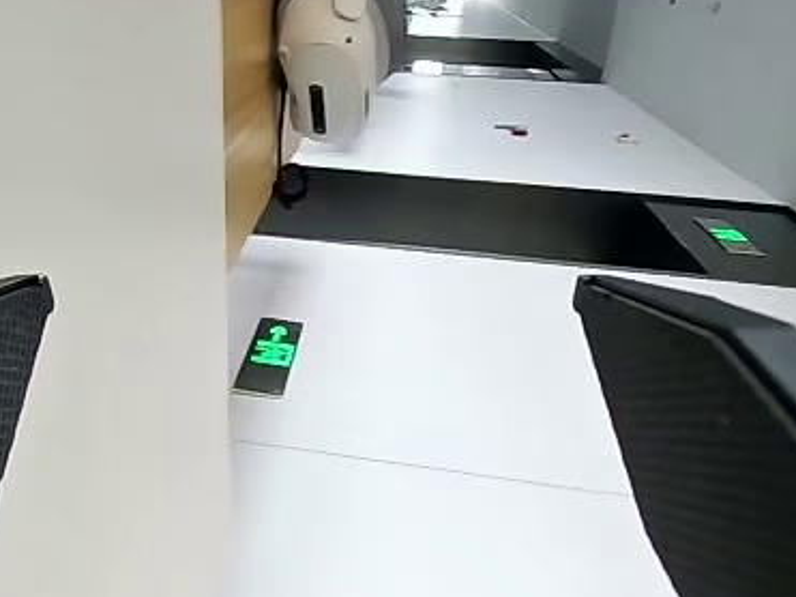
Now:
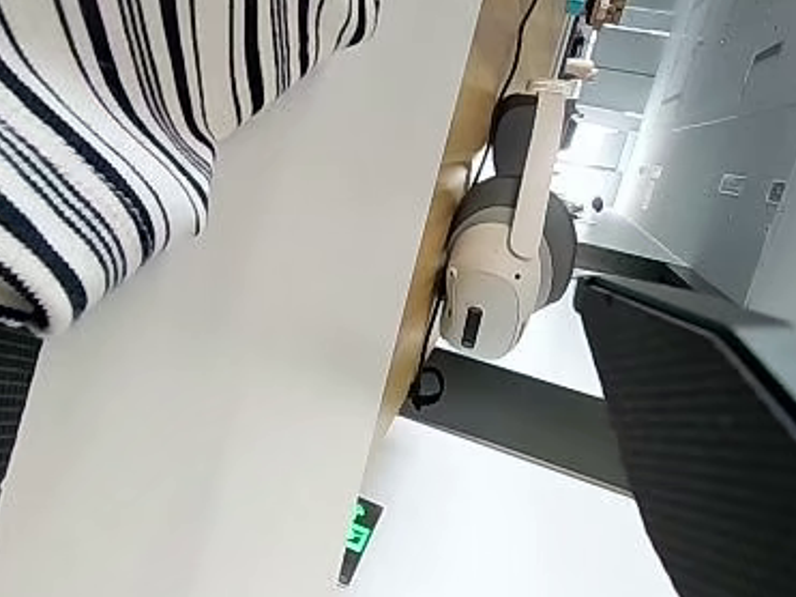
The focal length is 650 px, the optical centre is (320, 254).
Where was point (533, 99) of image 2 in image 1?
out of view
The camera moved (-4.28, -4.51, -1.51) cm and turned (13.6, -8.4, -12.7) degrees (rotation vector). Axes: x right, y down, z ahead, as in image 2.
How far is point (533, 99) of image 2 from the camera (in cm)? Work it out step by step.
Same point in image 1: out of view, so can't triangulate
Depth ≈ 63.2 cm
